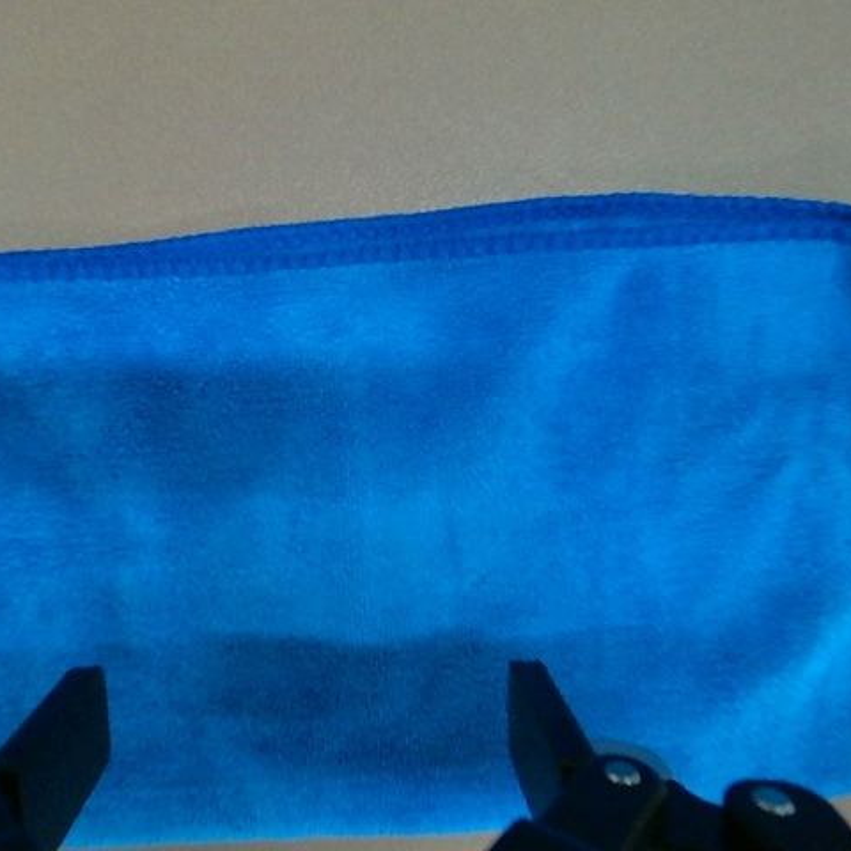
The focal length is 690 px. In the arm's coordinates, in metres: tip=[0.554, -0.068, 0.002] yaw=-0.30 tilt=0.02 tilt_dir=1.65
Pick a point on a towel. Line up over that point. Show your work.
Towel: at (350, 461)
Going straight down, the gripper lands at: (309, 670)
Gap right in the picture ~ 0.010 m
Gap up in the picture ~ 0.051 m
Picture right, in the arm's axes = (cos(yaw), sin(yaw)) = (cos(-0.30), sin(-0.30)) = (0.955, -0.296)
Picture up, in the arm's axes = (-sin(yaw), cos(yaw)) = (0.296, 0.955)
Move = gap right * picture right + gap up * picture up = 0.010 * (0.955, -0.296) + 0.051 * (0.296, 0.955) = (0.025, 0.046) m
Goal = tip + move = (0.554, -0.068) + (0.025, 0.046) = (0.579, -0.022) m
Length of the move = sqrt(0.025**2 + 0.046**2) = 0.052 m
Lined up already (within 0.02 m)? 0.052 >= 0.02, so no
